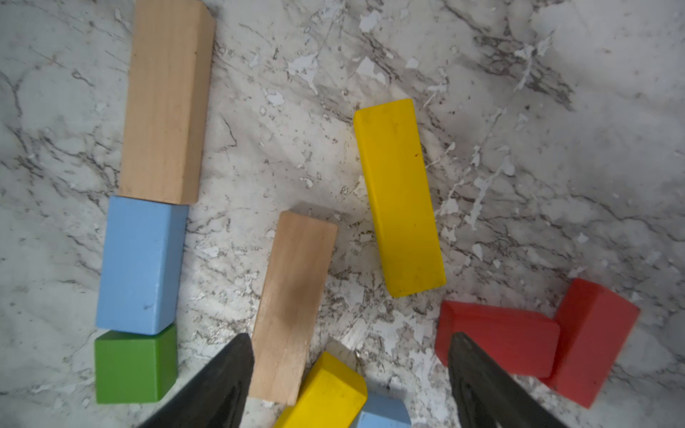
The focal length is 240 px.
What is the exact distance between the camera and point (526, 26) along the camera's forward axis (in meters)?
0.136

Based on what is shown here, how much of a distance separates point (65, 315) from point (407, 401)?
0.195m

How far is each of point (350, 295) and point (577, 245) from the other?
0.139 metres

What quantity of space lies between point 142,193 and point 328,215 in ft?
0.296

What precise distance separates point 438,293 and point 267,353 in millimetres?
99

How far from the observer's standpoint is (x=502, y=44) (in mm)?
136

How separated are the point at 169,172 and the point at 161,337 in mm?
77

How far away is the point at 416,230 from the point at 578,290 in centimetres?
10.6

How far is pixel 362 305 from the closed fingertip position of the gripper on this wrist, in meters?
0.044

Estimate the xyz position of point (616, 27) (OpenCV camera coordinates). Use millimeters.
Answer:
(159, -101, 140)

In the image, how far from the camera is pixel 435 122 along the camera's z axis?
136 mm

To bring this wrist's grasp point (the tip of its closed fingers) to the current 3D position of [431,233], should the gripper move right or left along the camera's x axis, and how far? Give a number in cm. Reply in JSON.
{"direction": "right", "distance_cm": 4.4}

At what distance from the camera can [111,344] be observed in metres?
0.115

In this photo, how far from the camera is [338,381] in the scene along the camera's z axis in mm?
124

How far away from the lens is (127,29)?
123 millimetres

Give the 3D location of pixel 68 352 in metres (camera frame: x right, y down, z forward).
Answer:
(-0.149, 0.070, 0.129)

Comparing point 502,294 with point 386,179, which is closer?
point 386,179

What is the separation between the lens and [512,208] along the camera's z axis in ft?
0.462

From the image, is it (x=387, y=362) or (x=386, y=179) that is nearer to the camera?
(x=386, y=179)

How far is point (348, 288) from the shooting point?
0.137 meters

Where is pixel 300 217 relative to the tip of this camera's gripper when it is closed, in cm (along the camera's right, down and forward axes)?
(-2.2, -4.9, 2.4)

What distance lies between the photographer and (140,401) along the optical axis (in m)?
0.118

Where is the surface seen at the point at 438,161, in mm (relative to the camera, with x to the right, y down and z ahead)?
(54, -27, 137)

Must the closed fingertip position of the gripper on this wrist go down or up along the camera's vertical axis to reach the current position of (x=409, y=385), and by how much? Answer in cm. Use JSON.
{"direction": "down", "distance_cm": 4.5}

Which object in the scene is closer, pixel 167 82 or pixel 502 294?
pixel 167 82
